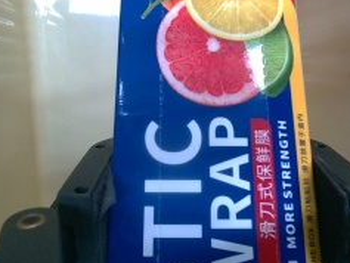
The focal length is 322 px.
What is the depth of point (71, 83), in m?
0.207
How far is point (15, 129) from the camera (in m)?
0.184
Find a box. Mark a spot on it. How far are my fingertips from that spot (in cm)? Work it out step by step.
Where the fingertips would meet: pixel (201, 162), depth ≈ 11.4 cm
Box: pixel (209, 185), depth ≈ 8.2 cm
Ahead = object depth − fingertip depth = 8.2 − 11.4 = -3.2 cm
Right of the fingertips ≈ -0.1 cm
Down from the fingertips ≈ 0.4 cm
Total distance = √(ahead² + right² + down²) = √((-3.2)² + (-0.1)² + 0.4²) = 3.2 cm
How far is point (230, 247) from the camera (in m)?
0.079
